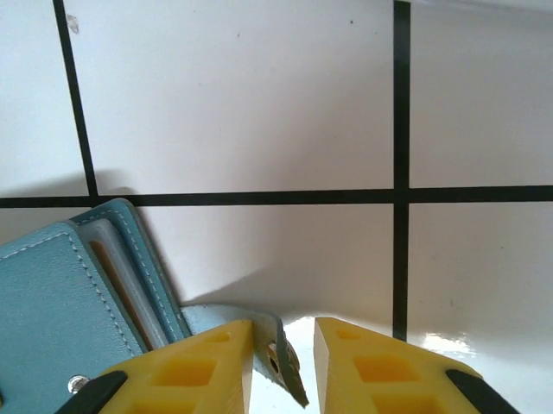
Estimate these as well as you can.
The z-distance from the camera to the surface at <257, 271> is 10.6 cm.
Looking through the camera, the surface at <117, 286> is about 10.5 cm away.
Along the camera's viewing axis, the surface at <414, 243> is 9.1 cm out.
The distance from the surface at <106, 197> to the surface at <543, 189> is 12.6 cm.
The camera sees the surface at <189, 27> at a depth of 9.5 cm.
From the viewpoint of this photo, the surface at <430, 366> is 6.4 cm away.
The surface at <543, 189> is at a depth of 8.0 cm.
Looking through the camera, the surface at <106, 197> is about 11.5 cm away.
